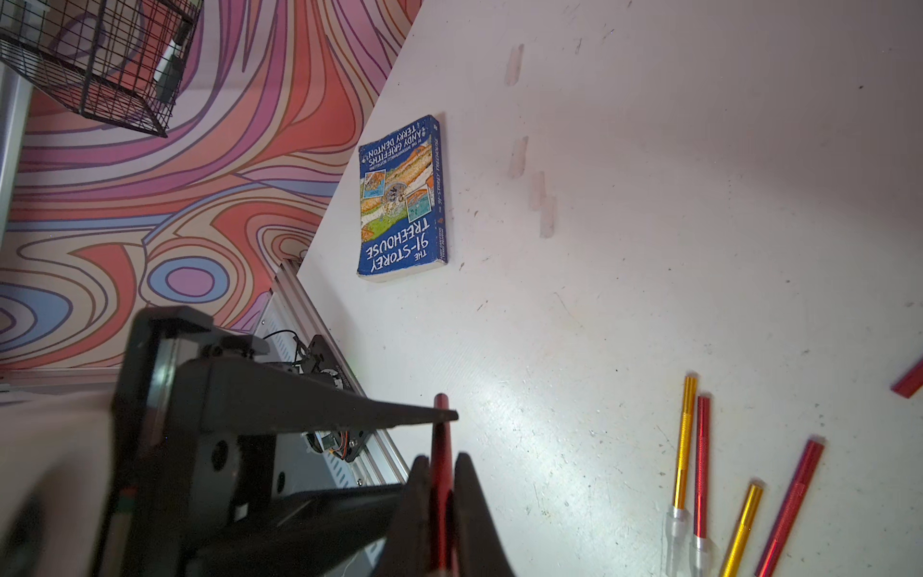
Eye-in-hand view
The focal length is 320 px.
how long the book at pixel x=402, y=201 is? Give it in inches. Number only. -> 8.0
Checking: how far is the book at pixel x=402, y=201 from my camera right now? Give it in inches. Number only. -> 17.8
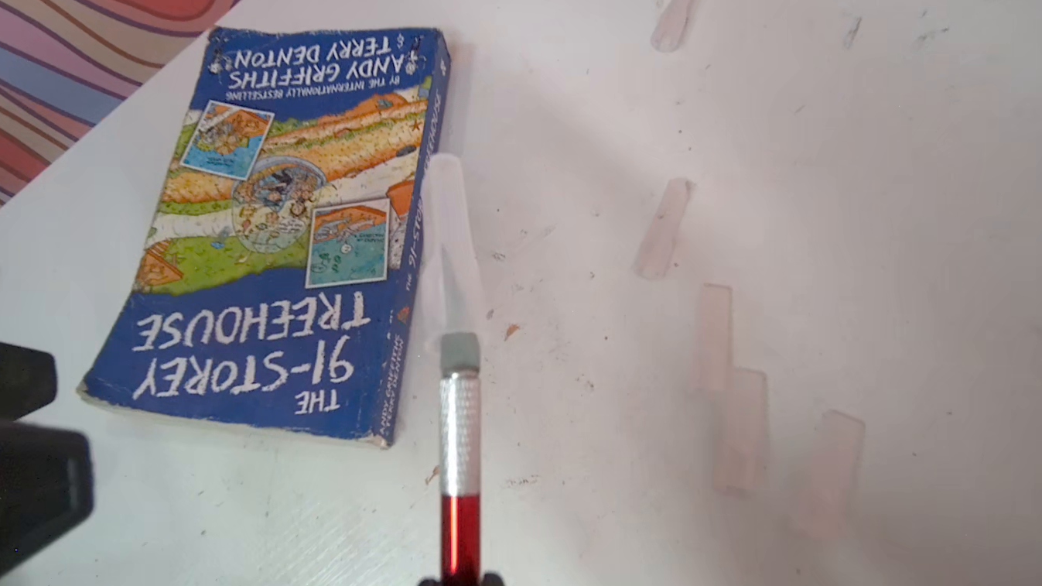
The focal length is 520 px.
Checking: how far is the book at pixel x=261, y=327 from my camera right now? Give it in inches. Number only. -> 9.0
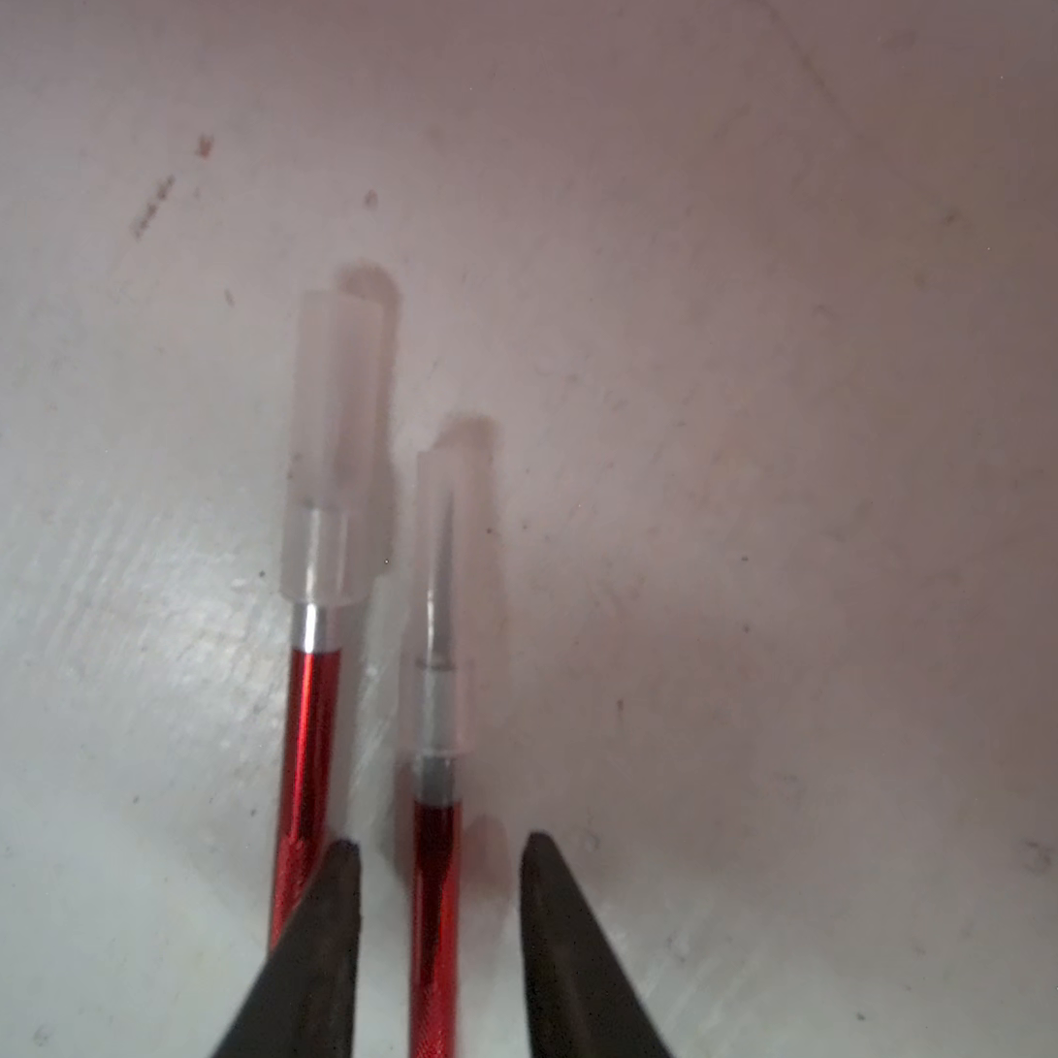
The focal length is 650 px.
Checking: how far is the translucent protective cap at pixel x=344, y=323 from my camera right now? Give it in inches. Number only. -> 3.8
